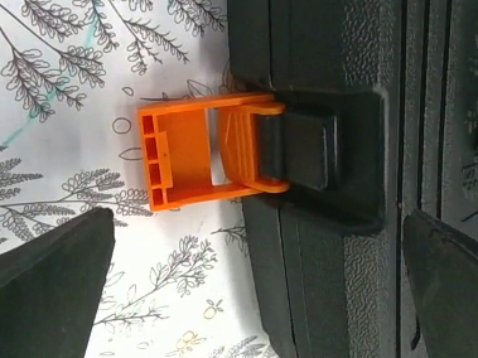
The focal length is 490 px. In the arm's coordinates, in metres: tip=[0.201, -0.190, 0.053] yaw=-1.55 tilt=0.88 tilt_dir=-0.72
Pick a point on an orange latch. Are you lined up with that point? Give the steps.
Orange latch: pixel (177, 141)
Going straight down, the gripper lands at: (201, 192)
Offset right in the image ≈ -0.005 m
Offset up in the image ≈ 0.018 m
Image right, in the arm's axes = (cos(yaw), sin(yaw)) = (cos(-1.55), sin(-1.55)) = (0.021, -1.000)
Image up, in the arm's axes = (-sin(yaw), cos(yaw)) = (1.000, 0.021)
Move = offset right × image right + offset up × image up = -0.005 × (0.021, -1.000) + 0.018 × (1.000, 0.021) = (0.018, 0.005) m
Goal = tip + move = (0.201, -0.190) + (0.018, 0.005) = (0.219, -0.185) m
Distance to move = √(0.018² + 0.005²) = 0.019 m
Lined up (within 0.02 m)? 0.019 < 0.02, so yes
